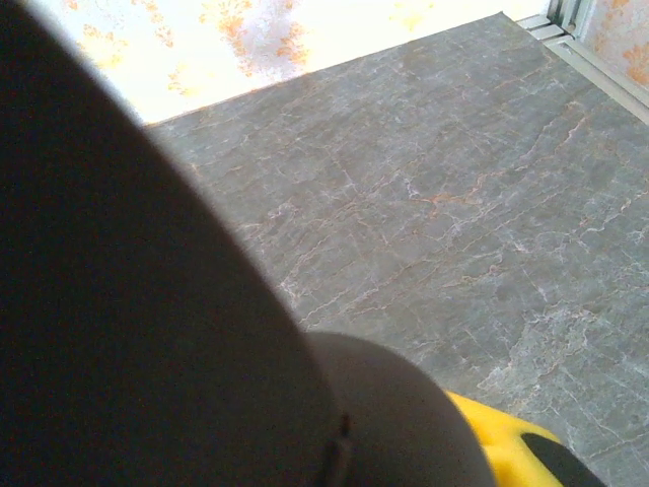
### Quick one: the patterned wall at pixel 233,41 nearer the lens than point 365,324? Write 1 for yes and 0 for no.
0

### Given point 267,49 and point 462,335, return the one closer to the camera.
point 462,335

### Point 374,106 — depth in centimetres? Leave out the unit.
44.6

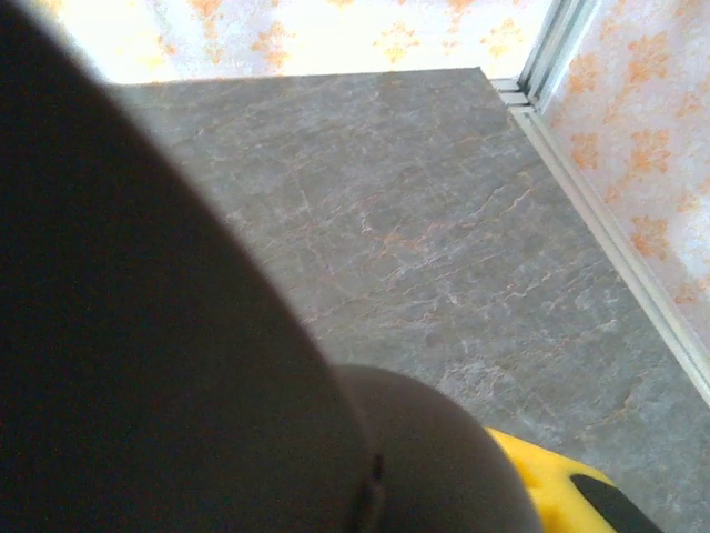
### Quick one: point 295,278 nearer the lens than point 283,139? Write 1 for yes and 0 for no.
1

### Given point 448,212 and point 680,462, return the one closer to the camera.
point 680,462

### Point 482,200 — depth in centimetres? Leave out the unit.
43.7

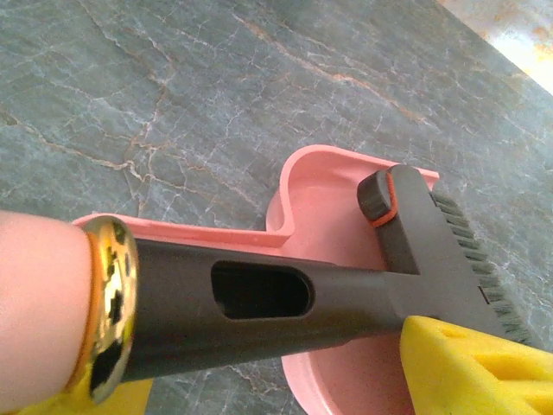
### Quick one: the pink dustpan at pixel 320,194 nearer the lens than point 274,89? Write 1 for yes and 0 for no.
1

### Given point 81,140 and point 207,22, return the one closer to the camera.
point 81,140

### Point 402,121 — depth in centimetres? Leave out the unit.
26.8

